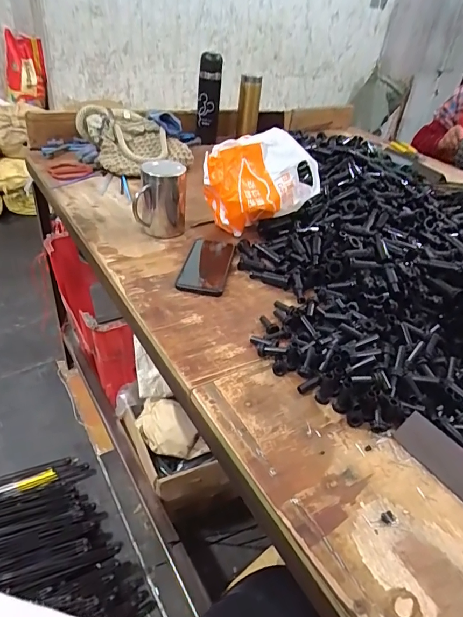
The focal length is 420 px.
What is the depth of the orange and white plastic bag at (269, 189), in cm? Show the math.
Endpoints: (208, 205), (313, 158)
Actual span ~ 21.1 cm
Apparent span = sqrt((313 - 208)**2 + (205 - 158)**2) = 115 px
Depth = focal length * actual span / apparent span = 420 * 21.1 / 115 = 77.1 cm
